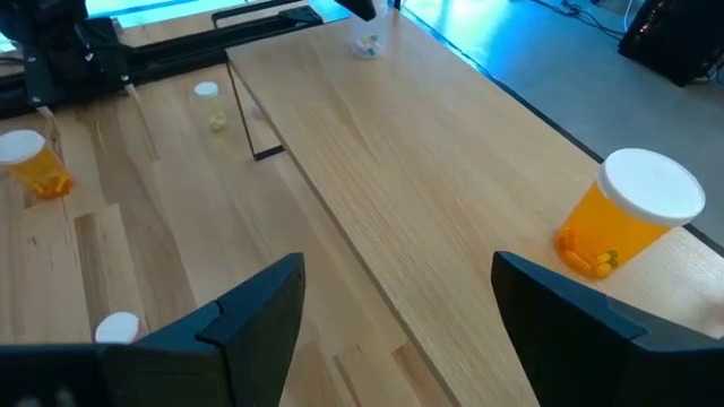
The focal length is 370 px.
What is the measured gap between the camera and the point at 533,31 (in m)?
2.26

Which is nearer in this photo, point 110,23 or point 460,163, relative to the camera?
point 460,163

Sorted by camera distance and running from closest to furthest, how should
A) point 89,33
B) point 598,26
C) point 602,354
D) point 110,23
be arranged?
point 602,354 → point 89,33 → point 110,23 → point 598,26

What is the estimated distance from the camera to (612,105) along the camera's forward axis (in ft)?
6.08

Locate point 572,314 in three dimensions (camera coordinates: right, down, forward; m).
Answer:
(0.039, 0.021, 0.070)

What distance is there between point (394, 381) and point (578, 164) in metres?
0.23

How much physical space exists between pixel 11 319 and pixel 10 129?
28.5cm

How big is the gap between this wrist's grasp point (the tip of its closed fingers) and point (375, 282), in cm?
10.8

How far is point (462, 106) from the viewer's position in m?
0.31

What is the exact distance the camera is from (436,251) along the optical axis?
0.730 ft

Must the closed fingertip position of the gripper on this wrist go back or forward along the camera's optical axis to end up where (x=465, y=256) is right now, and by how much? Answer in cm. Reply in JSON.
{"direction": "forward", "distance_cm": 11.2}

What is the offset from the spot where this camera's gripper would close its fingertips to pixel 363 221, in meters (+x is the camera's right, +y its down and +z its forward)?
(-0.013, -0.008, 0.124)

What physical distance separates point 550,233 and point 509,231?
2.7cm

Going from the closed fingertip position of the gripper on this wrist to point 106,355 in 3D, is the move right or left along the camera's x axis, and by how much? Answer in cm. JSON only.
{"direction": "left", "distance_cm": 3.7}

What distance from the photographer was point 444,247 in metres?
0.22

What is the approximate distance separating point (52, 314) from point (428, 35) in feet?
1.47

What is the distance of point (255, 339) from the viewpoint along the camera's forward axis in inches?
2.78

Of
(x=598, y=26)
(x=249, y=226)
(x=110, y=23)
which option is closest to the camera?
(x=249, y=226)

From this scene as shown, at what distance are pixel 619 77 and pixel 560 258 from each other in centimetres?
231.7

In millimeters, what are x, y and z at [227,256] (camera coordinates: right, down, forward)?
(-143, 53, 375)

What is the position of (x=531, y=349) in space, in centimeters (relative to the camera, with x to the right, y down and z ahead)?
(3.8, 3.4, 8.5)

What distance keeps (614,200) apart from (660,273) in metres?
0.09

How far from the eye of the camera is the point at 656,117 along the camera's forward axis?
5.977 ft

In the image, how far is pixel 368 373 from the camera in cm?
31.4

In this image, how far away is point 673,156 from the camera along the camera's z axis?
165.4 centimetres

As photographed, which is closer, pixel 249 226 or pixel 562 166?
pixel 562 166

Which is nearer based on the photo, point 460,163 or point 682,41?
point 460,163
